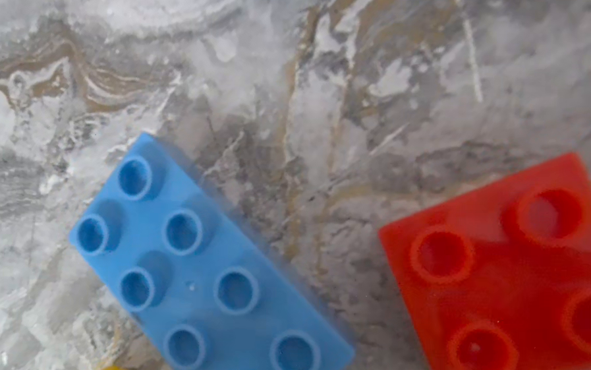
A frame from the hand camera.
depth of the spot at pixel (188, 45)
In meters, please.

The depth is 0.120 m.

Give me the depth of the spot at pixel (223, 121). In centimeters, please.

Roughly 11.6 cm.

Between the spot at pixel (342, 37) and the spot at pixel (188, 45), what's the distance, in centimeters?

About 3.9 cm.

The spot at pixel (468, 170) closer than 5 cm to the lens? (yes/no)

no

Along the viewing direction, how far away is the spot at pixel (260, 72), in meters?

Looks like 0.116 m.

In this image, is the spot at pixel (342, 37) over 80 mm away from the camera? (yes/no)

yes

